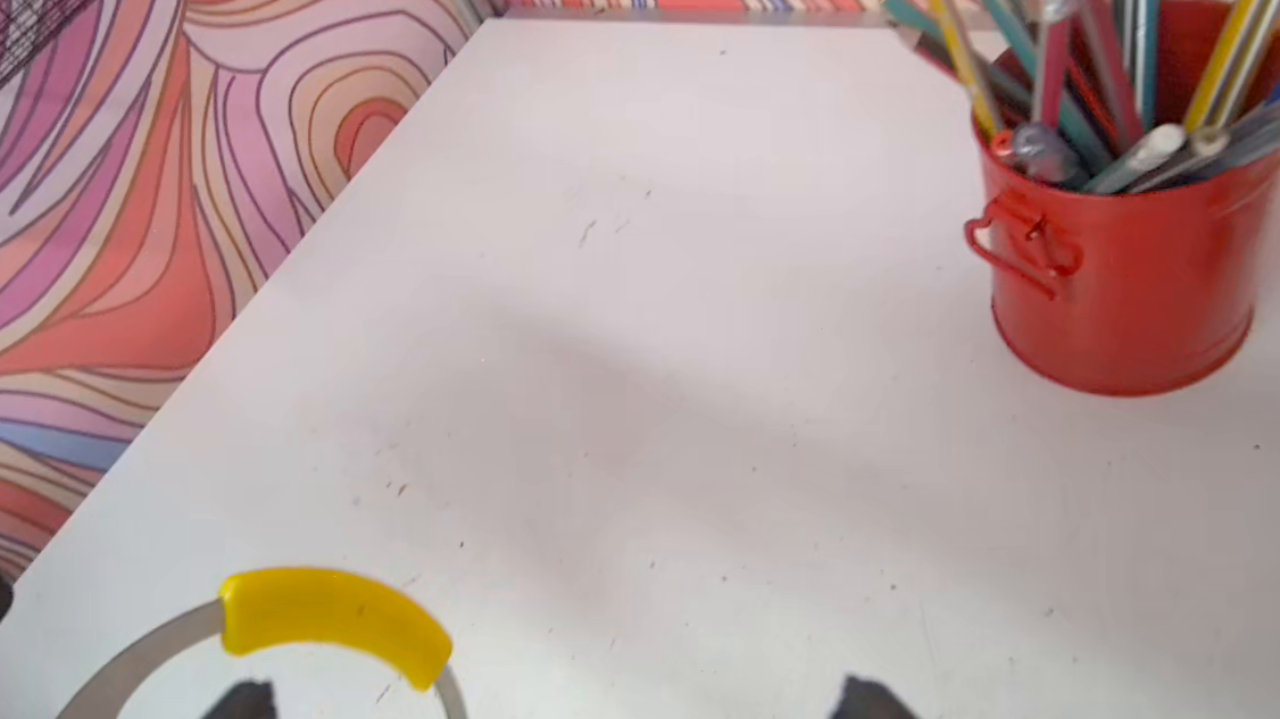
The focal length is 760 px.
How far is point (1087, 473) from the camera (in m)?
0.305
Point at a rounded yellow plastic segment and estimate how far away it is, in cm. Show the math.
Position in the image: (289, 601)
Endpoints: (221, 600), (451, 644)
Apparent size = sqrt((451 - 221)**2 + (644 - 600)**2) = 234 px
Physical size ~ 5.9 cm
Distance from the camera = focal length * physical size / apparent size = 760 * 5.9 / 234 = 19.2 cm
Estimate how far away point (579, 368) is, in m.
0.463
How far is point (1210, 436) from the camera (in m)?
0.293
